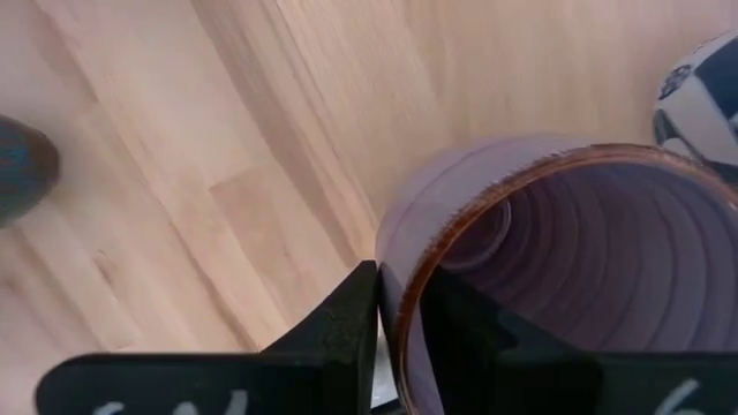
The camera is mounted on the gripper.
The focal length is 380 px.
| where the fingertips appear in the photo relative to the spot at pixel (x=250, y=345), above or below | above |
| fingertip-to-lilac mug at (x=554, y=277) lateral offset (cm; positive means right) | 6.1 |
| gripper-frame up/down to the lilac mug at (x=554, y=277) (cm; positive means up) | -1.9 |
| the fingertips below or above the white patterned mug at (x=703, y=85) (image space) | below |
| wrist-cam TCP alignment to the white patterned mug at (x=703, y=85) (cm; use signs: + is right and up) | (11.4, 5.0) |
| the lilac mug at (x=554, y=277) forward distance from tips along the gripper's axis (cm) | 3.0 |
